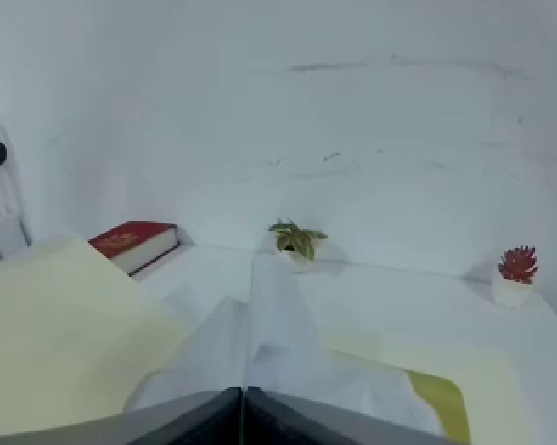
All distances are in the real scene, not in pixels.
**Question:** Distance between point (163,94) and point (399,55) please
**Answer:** 39.2 centimeters

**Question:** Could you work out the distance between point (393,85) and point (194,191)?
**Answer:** 37.4 centimeters

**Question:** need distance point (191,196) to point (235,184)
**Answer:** 10.3 centimeters

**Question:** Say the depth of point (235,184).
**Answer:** 44.9 centimeters

